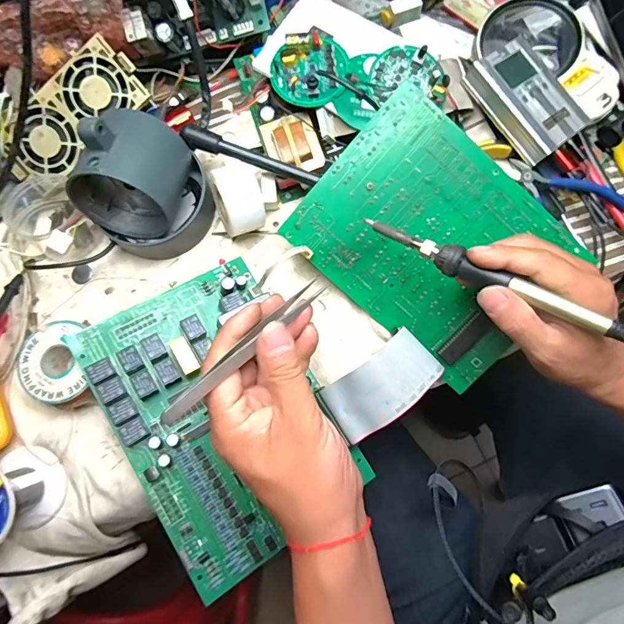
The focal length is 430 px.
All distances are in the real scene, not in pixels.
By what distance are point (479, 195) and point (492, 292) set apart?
107 mm

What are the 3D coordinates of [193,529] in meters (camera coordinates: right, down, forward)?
(-0.089, 0.163, 0.322)

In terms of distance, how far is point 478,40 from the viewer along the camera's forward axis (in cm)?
43.0

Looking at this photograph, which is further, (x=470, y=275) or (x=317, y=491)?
(x=470, y=275)

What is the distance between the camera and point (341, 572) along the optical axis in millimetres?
240

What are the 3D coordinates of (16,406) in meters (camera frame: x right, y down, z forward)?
(-0.261, 0.083, 0.379)

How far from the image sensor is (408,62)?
383mm

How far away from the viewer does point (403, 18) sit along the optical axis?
0.416 meters

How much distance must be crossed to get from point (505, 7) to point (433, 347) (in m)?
0.346

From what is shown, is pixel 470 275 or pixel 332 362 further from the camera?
pixel 332 362

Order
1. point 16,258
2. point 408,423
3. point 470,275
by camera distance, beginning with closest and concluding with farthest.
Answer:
point 470,275, point 16,258, point 408,423

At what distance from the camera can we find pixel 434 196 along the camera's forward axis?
1.172 ft

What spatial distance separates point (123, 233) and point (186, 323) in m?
0.106

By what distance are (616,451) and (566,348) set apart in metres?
0.249

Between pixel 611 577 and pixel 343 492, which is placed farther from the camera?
pixel 611 577

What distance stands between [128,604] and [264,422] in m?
0.655

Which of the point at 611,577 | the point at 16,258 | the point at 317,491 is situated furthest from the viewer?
the point at 16,258

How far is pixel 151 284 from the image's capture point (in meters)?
0.404

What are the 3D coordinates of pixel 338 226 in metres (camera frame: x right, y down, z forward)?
(0.022, -0.072, 0.364)

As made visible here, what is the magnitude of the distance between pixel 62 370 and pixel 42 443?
0.203ft

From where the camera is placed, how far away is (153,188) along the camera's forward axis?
1.095 ft

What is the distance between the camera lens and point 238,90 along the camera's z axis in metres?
0.449

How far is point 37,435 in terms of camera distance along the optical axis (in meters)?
0.366
